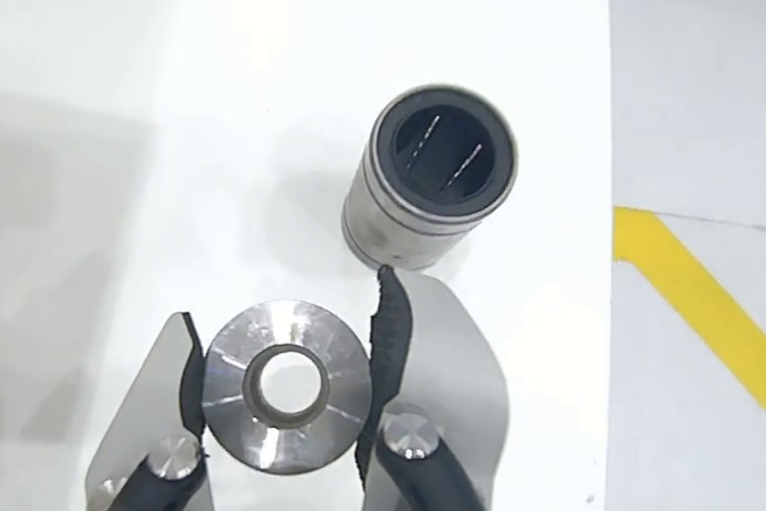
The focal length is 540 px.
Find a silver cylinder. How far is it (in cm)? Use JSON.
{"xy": [438, 163], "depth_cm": 21.9}
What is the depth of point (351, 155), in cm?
25.2
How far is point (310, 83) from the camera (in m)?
0.26
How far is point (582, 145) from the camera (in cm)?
25.9
